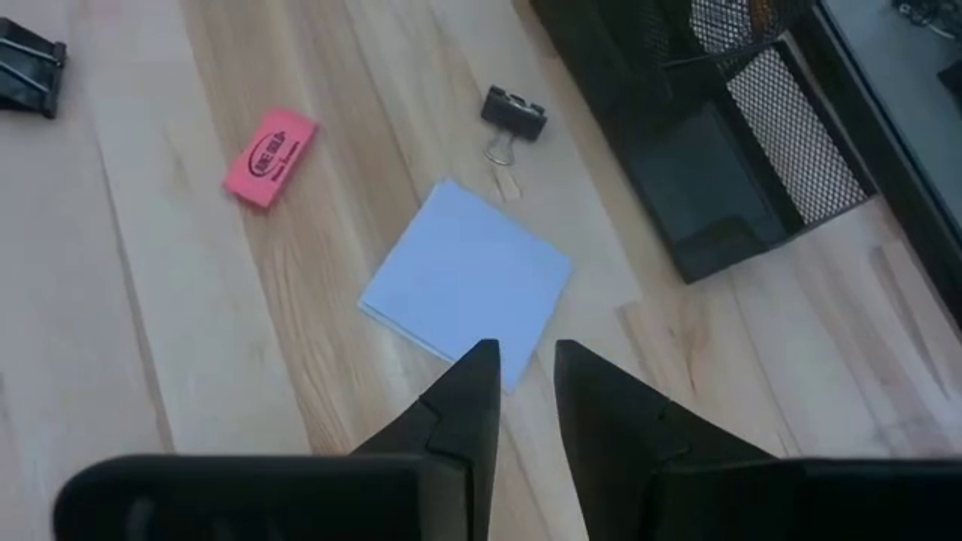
If I put my fingers on the left side of the pink eraser at (262, 167), from the camera's view, are they between the pink eraser at (262, 167) and the black binder clip at (32, 57)? yes
Which way should the wrist camera pan, right or left, to push the pink eraser at (262, 167) out of the image soonest? right
If this photo were flipped upside down, would the black binder clip at (32, 57) appear above the pink eraser at (262, 167)? no
